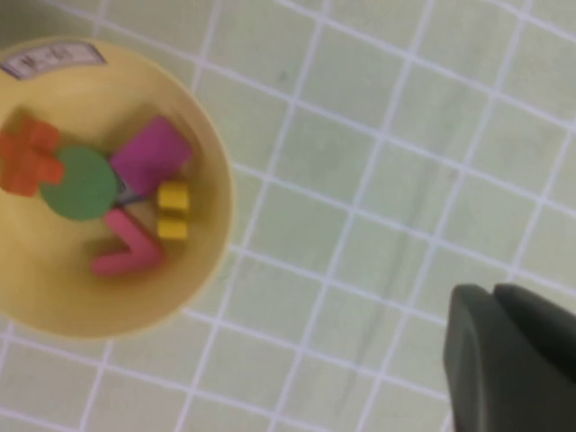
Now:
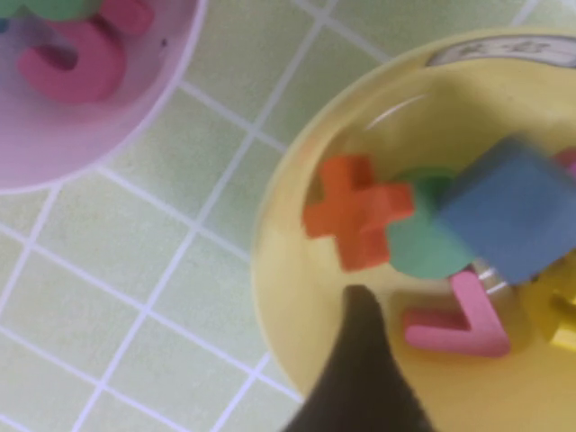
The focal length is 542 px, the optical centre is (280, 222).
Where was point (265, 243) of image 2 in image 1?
out of view
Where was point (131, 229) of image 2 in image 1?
out of view
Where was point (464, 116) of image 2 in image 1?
[88, 108]
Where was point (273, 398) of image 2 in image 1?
[28, 347]
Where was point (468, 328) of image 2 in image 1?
[135, 247]
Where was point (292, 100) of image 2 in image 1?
out of view
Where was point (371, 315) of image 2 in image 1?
on the gripper
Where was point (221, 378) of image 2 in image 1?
out of view
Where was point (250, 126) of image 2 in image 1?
out of view
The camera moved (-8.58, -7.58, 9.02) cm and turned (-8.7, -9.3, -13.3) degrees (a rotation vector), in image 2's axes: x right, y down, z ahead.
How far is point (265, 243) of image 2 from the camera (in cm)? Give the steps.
In image 1: out of view, so can't triangulate
Estimated depth ≈ 15.5 cm
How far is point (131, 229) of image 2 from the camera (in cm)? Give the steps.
In image 1: out of view, so can't triangulate
Estimated depth ≈ 19.9 cm
